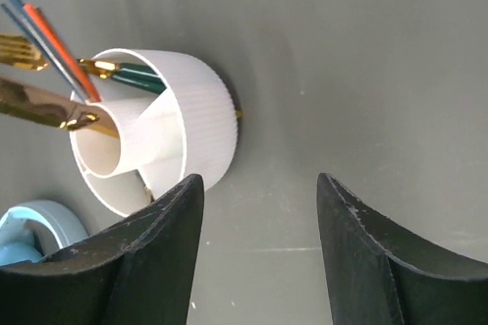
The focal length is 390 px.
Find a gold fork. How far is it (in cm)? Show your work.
Location: (8, 49)
Edge pixels: (6, 64), (14, 35)
Span in pixels = √((14 − 6)² + (64 − 35)²) = 30 px
Actual span ≈ 2.7 cm
Depth = focal length × actual span ÷ span in pixels = 390 × 2.7 ÷ 30 = 35.1 cm
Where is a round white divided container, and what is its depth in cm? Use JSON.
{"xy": [189, 125], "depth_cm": 30.3}
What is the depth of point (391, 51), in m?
0.30
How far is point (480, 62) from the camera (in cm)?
27.3
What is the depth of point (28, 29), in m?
0.30
